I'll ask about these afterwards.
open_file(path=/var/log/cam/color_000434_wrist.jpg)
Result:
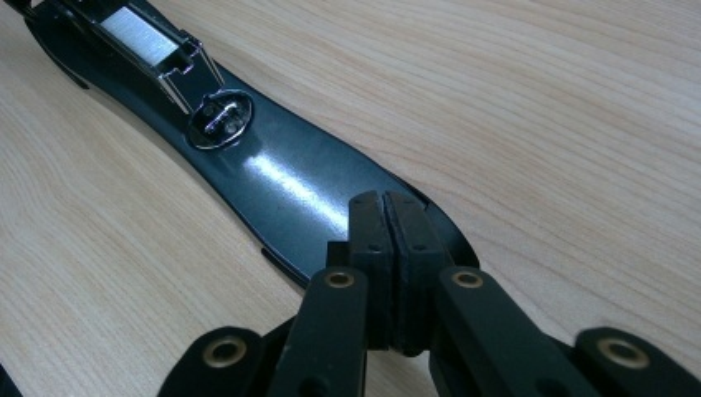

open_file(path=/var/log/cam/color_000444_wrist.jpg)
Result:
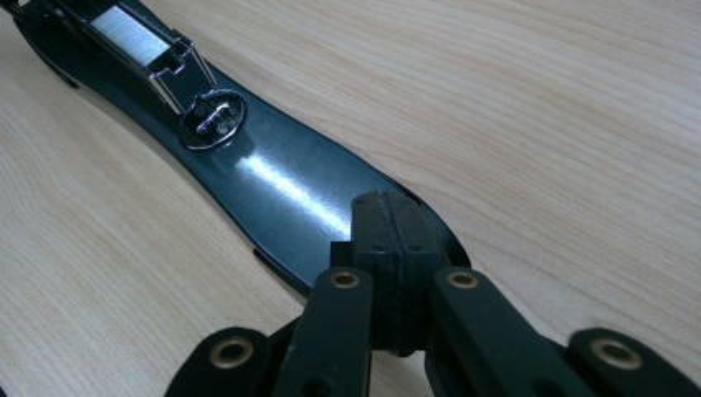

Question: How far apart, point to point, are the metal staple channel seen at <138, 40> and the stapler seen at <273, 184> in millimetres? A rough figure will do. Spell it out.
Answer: sixty-eight millimetres

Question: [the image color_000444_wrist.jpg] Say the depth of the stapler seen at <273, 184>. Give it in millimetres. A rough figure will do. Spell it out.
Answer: one hundred twenty-six millimetres

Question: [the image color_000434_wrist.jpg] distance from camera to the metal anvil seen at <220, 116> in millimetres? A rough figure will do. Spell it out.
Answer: one hundred forty millimetres

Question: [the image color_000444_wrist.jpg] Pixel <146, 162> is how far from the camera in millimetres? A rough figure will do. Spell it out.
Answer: one hundred fifty-two millimetres

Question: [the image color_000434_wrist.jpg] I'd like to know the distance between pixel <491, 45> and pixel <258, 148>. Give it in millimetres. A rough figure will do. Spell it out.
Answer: one hundred fourteen millimetres

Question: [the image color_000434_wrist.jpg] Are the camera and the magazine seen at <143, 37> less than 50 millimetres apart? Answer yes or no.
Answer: no

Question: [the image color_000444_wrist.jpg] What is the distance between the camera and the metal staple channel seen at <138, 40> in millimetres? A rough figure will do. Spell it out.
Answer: one hundred twenty-two millimetres

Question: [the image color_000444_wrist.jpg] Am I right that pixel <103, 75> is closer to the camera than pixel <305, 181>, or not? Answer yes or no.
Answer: no

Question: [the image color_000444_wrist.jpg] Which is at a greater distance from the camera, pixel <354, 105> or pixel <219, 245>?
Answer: pixel <354, 105>

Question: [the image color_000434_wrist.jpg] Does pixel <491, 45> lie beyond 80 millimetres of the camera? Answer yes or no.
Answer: yes

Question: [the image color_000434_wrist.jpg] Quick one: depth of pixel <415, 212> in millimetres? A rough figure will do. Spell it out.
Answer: eighty-eight millimetres

